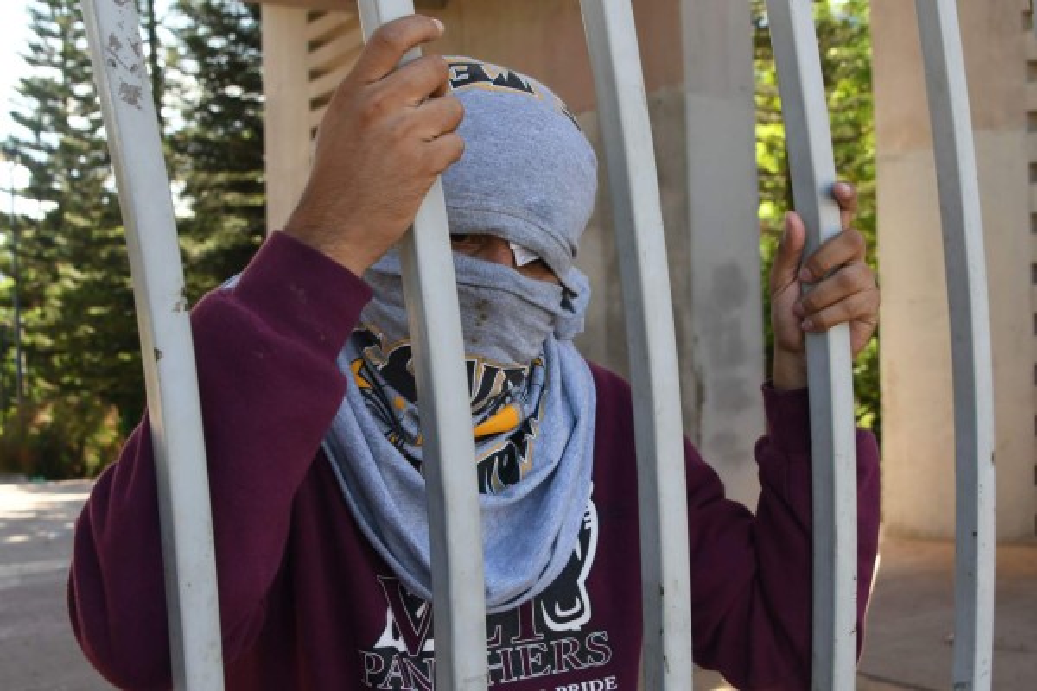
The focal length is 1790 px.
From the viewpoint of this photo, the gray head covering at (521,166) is 163.2 centimetres away.
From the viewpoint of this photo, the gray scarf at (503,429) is 169.3 centimetres away.
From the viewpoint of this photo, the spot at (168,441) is 123.2 centimetres away.
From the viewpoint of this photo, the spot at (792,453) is 162.5 centimetres away.
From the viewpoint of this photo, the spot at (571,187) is 167.7 centimetres away.
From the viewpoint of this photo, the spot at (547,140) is 166.7 centimetres away.
